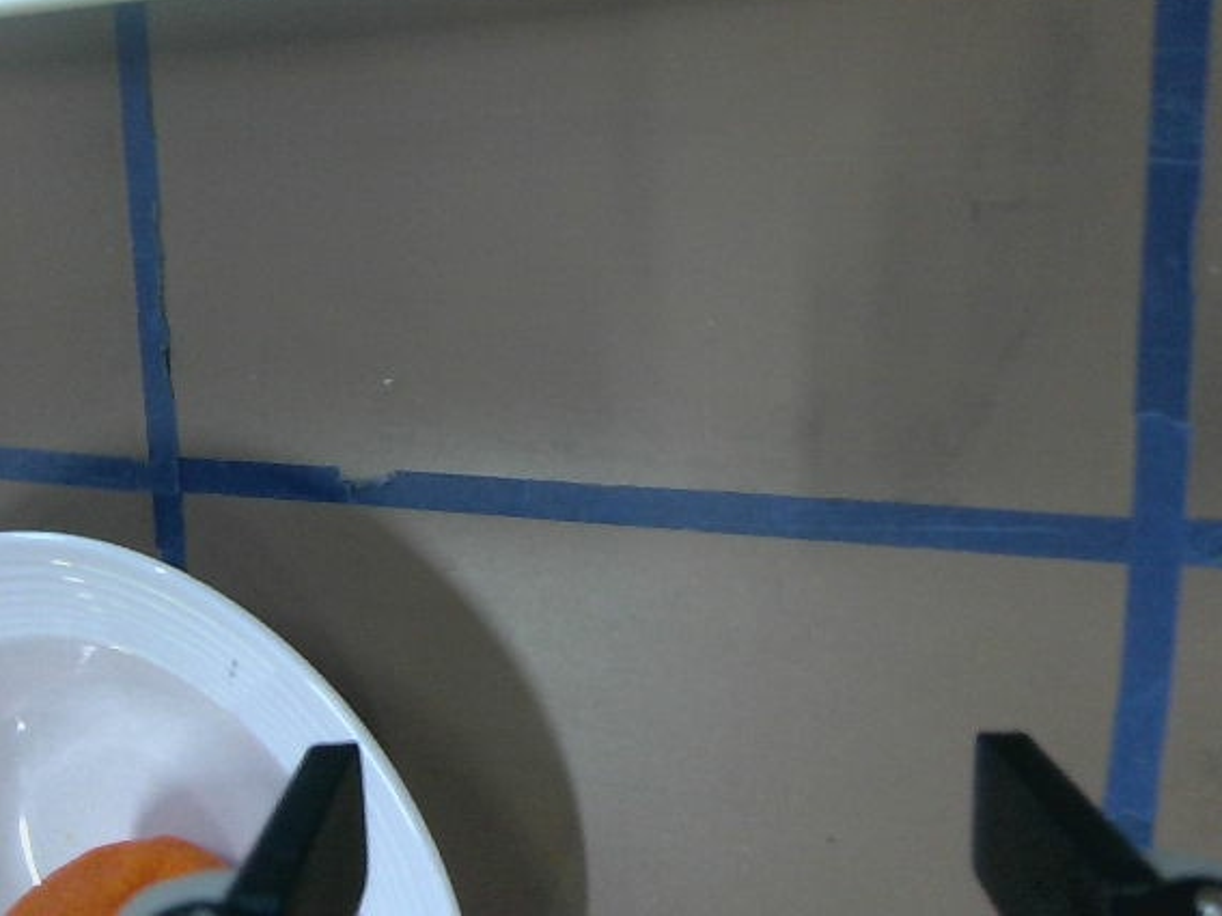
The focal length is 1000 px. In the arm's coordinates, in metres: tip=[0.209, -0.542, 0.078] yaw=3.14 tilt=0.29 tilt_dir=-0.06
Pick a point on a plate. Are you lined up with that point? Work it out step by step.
Plate: at (89, 699)
Where the gripper would land: (736, 611)
Gap right in the picture ≈ -0.180 m
Gap up in the picture ≈ -0.033 m
Picture right, in the arm's axes = (cos(yaw), sin(yaw)) = (cos(3.14), sin(3.14)) = (-1.000, 0.002)
Picture up, in the arm's axes = (-sin(yaw), cos(yaw)) = (-0.002, -1.000)
Move = gap right × picture right + gap up × picture up = -0.180 × (-1.000, 0.002) + (-0.033) × (-0.002, -1.000) = (0.180, 0.033) m
Target = tip + move = (0.209, -0.542) + (0.180, 0.033) = (0.389, -0.509) m
Length of the move = √(0.180² + 0.033²) = 0.183 m
Lined up (within 0.02 m)? 0.183 ≥ 0.02, so no
